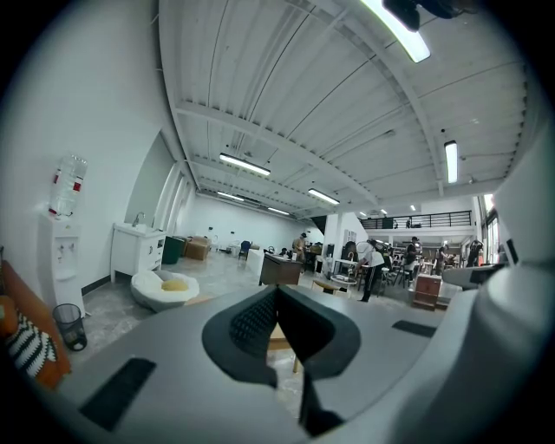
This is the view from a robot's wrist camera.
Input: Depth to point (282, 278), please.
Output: 2.17 metres
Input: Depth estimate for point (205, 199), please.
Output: 4.66 metres
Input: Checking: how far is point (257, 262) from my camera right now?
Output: 3.86 metres
